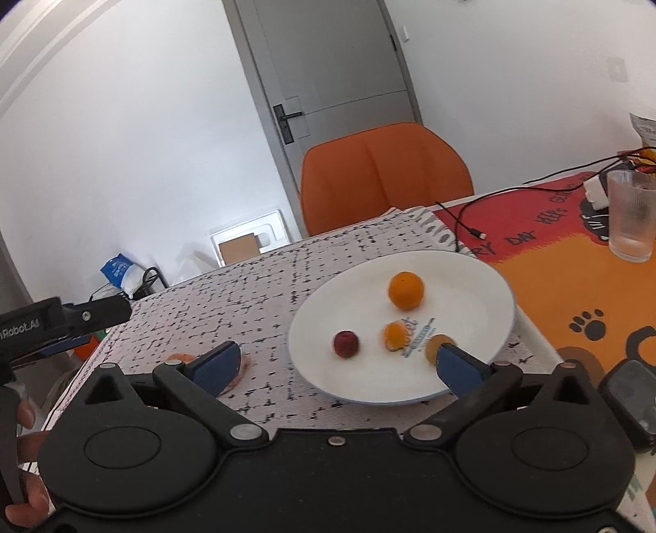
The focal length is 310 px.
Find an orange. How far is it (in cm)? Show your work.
Location: (404, 291)
Edges: (397, 307), (414, 274)
Size in pixels = √((414 − 397)² + (307 − 274)²) = 37 px
Actual size ≈ 3.7 cm
Depth = focal length × actual size / size in pixels = 310 × 3.7 / 37 = 31.0 cm
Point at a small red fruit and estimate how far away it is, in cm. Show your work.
Location: (345, 343)
Edges: (346, 331), (346, 358)
Size in pixels = 358 − 331 = 27 px
Actual size ≈ 2.5 cm
Depth = focal length × actual size / size in pixels = 310 × 2.5 / 27 = 28.7 cm
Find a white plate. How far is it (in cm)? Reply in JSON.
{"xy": [468, 304], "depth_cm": 27.3}
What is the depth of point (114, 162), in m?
1.49
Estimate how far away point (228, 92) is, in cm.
142.7
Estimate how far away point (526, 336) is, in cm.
22.3
